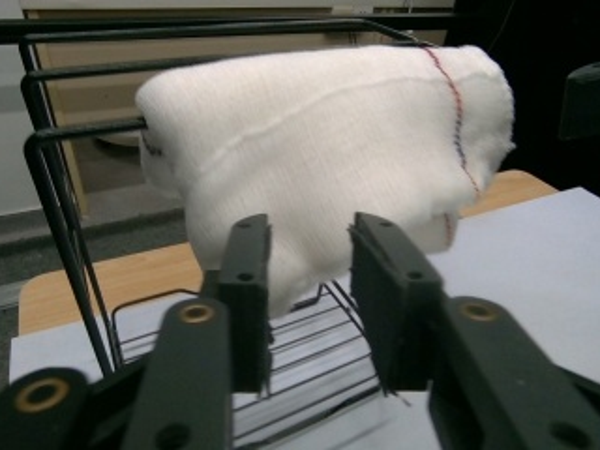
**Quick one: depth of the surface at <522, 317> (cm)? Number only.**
44.7

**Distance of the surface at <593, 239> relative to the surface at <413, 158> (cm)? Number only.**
56.6

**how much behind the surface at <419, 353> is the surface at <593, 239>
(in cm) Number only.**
50.6

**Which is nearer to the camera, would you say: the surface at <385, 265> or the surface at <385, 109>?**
surface at <385, 265>

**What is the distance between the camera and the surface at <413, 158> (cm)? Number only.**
14.7

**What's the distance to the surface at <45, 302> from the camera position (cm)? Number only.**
39.5

